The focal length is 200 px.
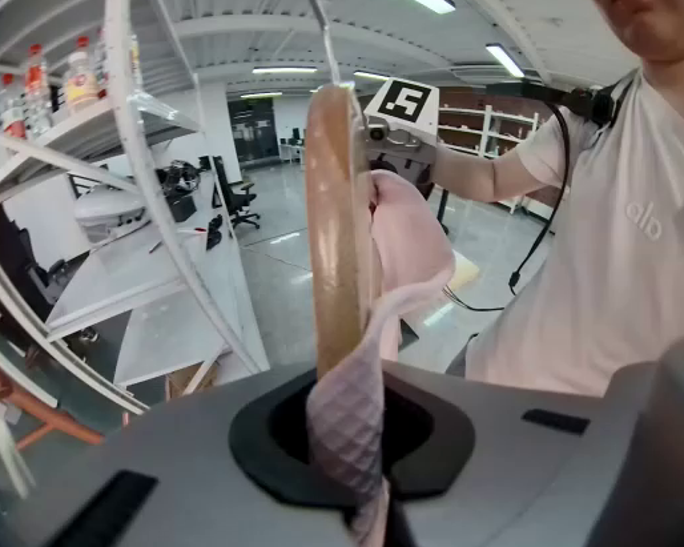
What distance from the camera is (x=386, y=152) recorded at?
0.726 feet

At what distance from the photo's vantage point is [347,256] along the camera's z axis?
0.243 ft

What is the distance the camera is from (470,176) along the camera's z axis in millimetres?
314

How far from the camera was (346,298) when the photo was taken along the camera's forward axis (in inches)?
2.97

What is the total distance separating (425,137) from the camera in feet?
0.65

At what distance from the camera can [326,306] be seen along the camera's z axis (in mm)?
75

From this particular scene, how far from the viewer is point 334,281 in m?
0.07

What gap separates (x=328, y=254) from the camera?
0.242 feet

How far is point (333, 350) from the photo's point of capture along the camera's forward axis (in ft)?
0.25
